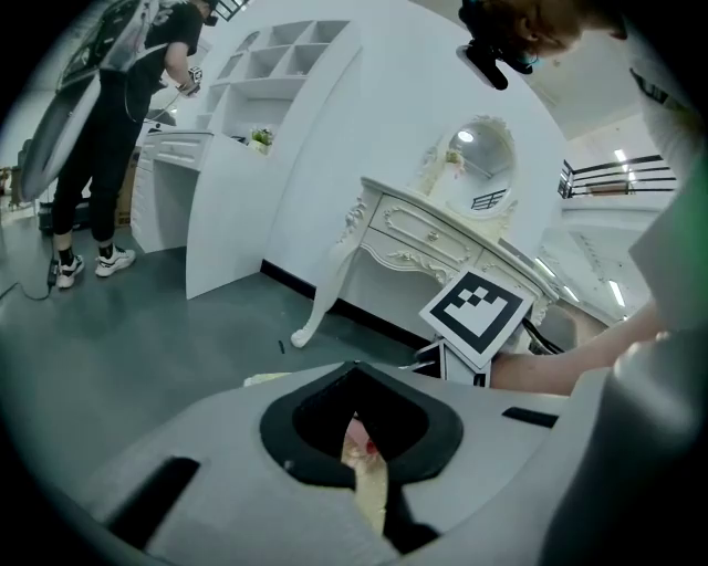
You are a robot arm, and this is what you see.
[INFO] camera-to-point (219, 345) distance: 0.540 metres.
[INFO] the white ornate dressing table @ (443, 238) depth value: 0.502 metres.
[INFO] point (207, 210) distance from viewpoint: 0.544 metres.
[INFO] point (401, 349) rearward offset from point (221, 168): 0.550 metres.
[INFO] point (405, 252) z distance from camera: 0.530 metres.
